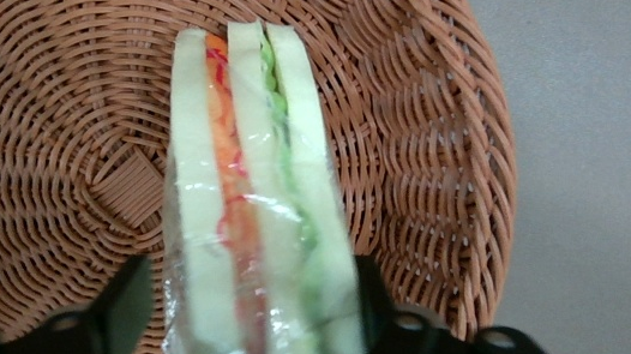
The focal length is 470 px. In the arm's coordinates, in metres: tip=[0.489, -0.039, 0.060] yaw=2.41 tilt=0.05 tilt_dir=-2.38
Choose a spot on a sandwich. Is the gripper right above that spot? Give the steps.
Sandwich: at (256, 226)
Going straight down, the gripper lands at: (254, 272)
Error right in the image ≈ 0.003 m
Error up in the image ≈ 0.028 m
Image right, in the arm's axes = (cos(yaw), sin(yaw)) = (cos(2.41), sin(2.41)) = (-0.744, 0.668)
Image up, in the arm's axes = (-sin(yaw), cos(yaw)) = (-0.668, -0.744)
Move = error right × image right + error up × image up = 0.003 × (-0.744, 0.668) + 0.028 × (-0.668, -0.744) = (-0.021, -0.019) m
Target = tip + move = (0.489, -0.039) + (-0.021, -0.019) = (0.468, -0.058) m
Length of the move = √((-0.021)² + (-0.019)²) = 0.028 m
Lined up (within 0.02 m)? 0.028 ≥ 0.02, so no
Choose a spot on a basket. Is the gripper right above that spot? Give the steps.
Basket: at (47, 45)
Going straight down, the gripper lands at: (254, 272)
Error right in the image ≈ -0.090 m
Error up in the image ≈ 0.083 m
Image right, in the arm's axes = (cos(yaw), sin(yaw)) = (cos(2.41), sin(2.41)) = (-0.744, 0.668)
Image up, in the arm's axes = (-sin(yaw), cos(yaw)) = (-0.668, -0.744)
Move = error right × image right + error up × image up = -0.090 × (-0.744, 0.668) + 0.083 × (-0.668, -0.744) = (0.012, -0.122) m
Target = tip + move = (0.489, -0.039) + (0.012, -0.122) = (0.501, -0.161) m
Length of the move = √(0.012² + (-0.122)²) = 0.123 m
Lined up (within 0.02 m)? 0.123 ≥ 0.02, so no
